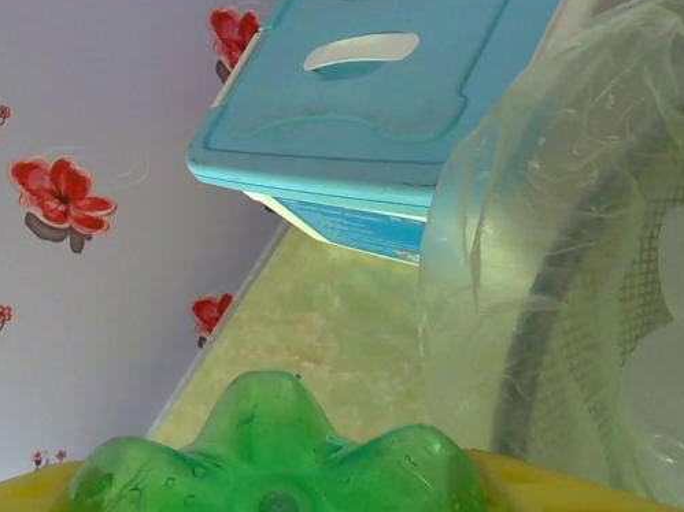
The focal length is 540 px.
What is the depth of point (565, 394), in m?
0.129
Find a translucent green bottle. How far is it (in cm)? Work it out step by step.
Location: (274, 509)
Endpoints: (71, 485), (480, 485)
Size in pixels = 480 − 71 = 409 px
Real size ≈ 6.0 cm
Distance = focal length × real size ÷ size in pixels = 540 × 6.0 ÷ 409 = 7.9 cm
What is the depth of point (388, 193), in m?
0.318
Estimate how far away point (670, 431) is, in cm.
12.6
